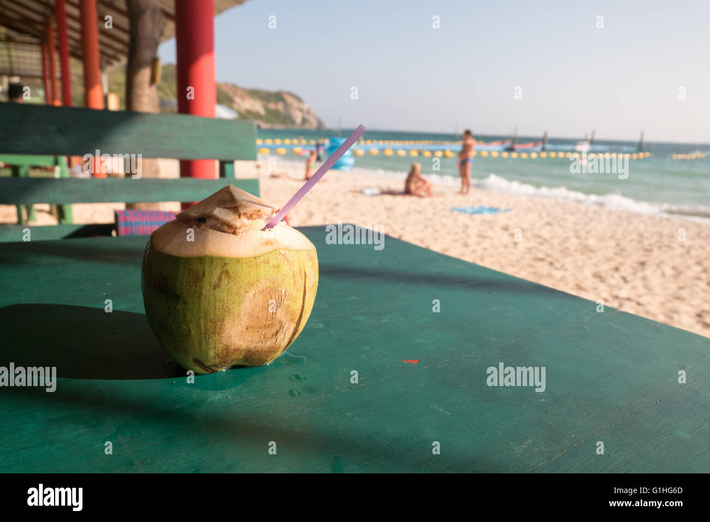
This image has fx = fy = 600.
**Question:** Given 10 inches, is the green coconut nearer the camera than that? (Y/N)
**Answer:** N

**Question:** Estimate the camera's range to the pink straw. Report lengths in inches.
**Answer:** I'd say 21.1 inches.

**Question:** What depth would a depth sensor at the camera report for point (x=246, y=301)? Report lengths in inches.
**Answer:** 21.6 inches.

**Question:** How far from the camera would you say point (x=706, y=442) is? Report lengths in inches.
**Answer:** Estimated at 21.3 inches.

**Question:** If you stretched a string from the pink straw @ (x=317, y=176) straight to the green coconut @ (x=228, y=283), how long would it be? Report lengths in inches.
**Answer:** Straight line: 5.0 inches.

